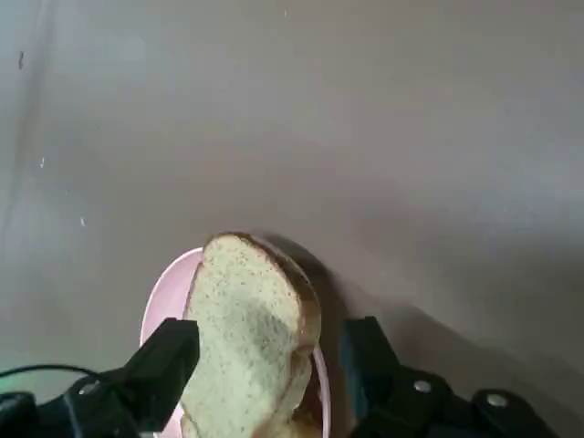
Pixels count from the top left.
Query: How much more distant than pixel x=258, y=330 is pixel x=242, y=169? A rough figure will do.
Result: 8 centimeters.
Query: Find the distance between pixel x=436, y=387 and the camera. A rough figure will do.
Result: 9 centimeters.
Query: How far are pixel x=92, y=66 and pixel x=258, y=330 from each other? A rough figure will do.
Result: 45 centimeters.
Query: Identify the one closer to the camera: pixel x=265, y=188 or pixel x=92, y=66.
Result: Pixel x=265, y=188.
Query: I'd like the distance from the camera to pixel x=232, y=246. A rough figure will do.
Result: 23 centimeters.
Query: How far apart, point to point, are pixel x=436, y=387 and pixel x=265, y=188? A rough figure will do.
Result: 21 centimeters.
Query: depth from camera for pixel x=325, y=192
A rough figure will do.
Result: 24 centimeters.
